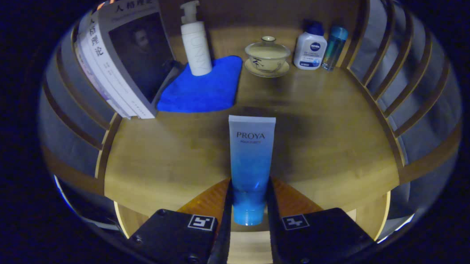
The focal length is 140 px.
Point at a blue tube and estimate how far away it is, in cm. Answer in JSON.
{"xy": [251, 128], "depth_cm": 10.5}
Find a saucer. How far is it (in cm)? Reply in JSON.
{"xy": [284, 68], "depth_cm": 24.7}
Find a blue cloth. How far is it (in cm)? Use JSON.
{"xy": [197, 94], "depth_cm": 20.6}
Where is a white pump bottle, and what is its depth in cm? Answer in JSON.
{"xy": [193, 35], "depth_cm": 18.3}
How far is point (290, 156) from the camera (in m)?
0.165
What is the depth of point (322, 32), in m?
0.190
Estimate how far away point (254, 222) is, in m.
0.106
